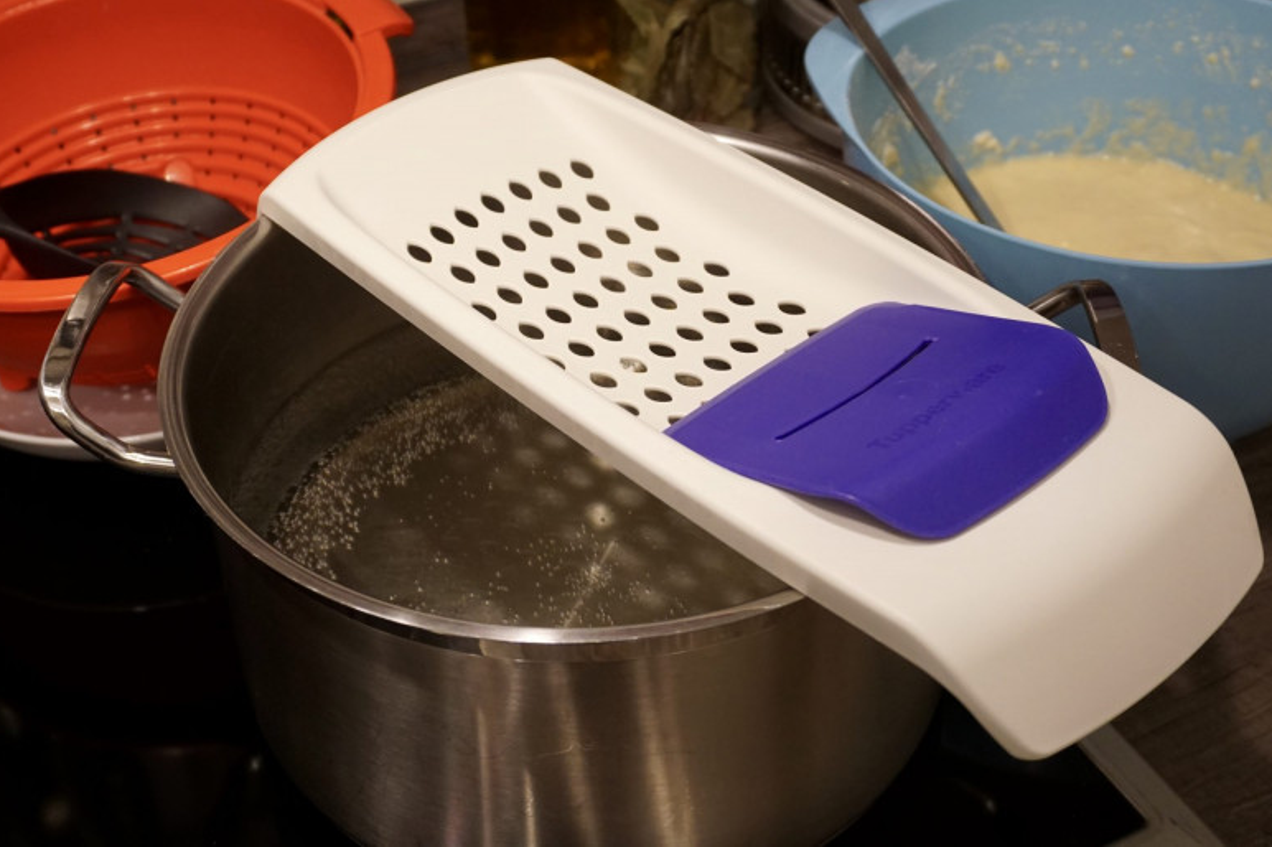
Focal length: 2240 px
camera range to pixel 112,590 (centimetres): 90
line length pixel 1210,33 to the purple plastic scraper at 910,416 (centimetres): 35
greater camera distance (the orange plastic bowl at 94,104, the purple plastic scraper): orange plastic bowl
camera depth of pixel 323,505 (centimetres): 90
